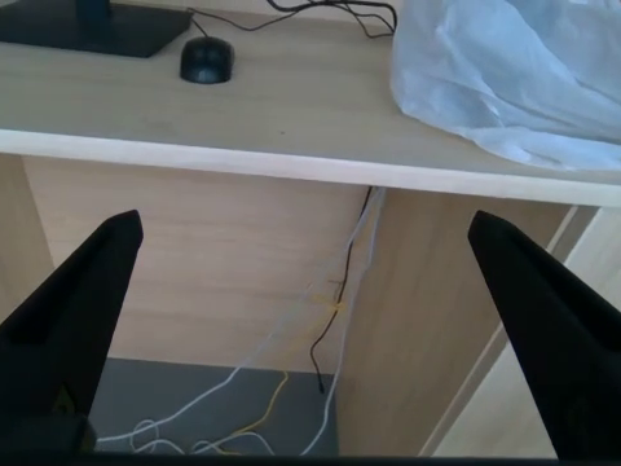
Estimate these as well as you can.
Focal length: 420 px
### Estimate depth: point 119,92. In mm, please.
The depth is 358 mm.

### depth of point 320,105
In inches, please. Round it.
15 in or so.

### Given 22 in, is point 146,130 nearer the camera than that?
Yes.

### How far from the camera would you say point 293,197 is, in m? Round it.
It's 0.85 m away.

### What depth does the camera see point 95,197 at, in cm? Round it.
83 cm, roughly.

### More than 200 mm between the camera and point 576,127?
Yes.

